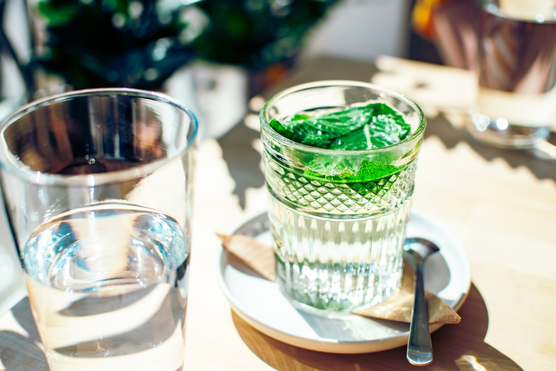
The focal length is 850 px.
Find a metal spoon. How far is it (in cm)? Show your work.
Location: (419, 304)
Opposite edges: (419, 238), (419, 365)
Apparent size = 365 - 238 = 127 px
True size ~ 6.4 cm
Depth = focal length * true size / apparent size = 850 * 6.4 / 127 = 42.8 cm
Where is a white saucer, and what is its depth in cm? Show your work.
Location: (339, 327)
Opposite edges: (233, 307), (468, 282)
Apparent size = sqrt((468 - 233)**2 + (307 - 282)**2) = 236 px
True size ~ 12.6 cm
Depth = focal length * true size / apparent size = 850 * 12.6 / 236 = 45.4 cm
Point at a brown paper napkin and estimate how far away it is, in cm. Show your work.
Location: (379, 310)
Opposite edges: (222, 245), (459, 320)
Apparent size = sqrt((459 - 222)**2 + (320 - 245)**2) = 249 px
True size ~ 13.5 cm
Depth = focal length * true size / apparent size = 850 * 13.5 / 249 = 46.1 cm
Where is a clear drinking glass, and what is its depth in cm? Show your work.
Location: (336, 209)
Opposite edges: (337, 82), (339, 309)
Apparent size = sqrt((339 - 337)**2 + (309 - 82)**2) = 227 px
True size ~ 11.8 cm
Depth = focal length * true size / apparent size = 850 * 11.8 / 227 = 44.2 cm
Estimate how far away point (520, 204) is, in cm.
55.4
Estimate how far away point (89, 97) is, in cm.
42.5
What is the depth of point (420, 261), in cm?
47.5
